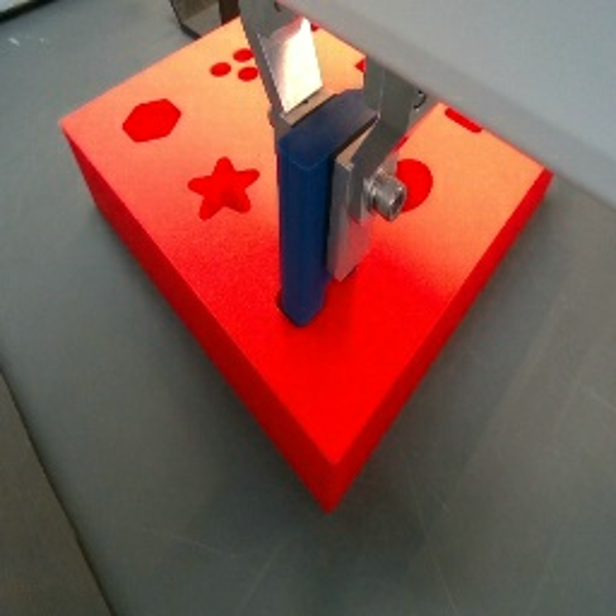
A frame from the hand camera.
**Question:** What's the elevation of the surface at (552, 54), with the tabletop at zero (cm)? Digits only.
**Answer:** 15.1

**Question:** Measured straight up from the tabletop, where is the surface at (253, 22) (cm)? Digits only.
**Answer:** 12.9

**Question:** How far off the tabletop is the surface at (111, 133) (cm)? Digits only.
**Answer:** 4.9

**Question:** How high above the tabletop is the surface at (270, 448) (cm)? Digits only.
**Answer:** 0.0

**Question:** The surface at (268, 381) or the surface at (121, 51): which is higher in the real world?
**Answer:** surface at (268, 381)

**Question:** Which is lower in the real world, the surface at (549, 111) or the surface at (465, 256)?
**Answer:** surface at (465, 256)

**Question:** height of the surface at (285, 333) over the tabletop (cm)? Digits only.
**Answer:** 4.8

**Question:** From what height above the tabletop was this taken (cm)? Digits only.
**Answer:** 17.9

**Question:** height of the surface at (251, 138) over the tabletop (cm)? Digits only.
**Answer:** 4.9

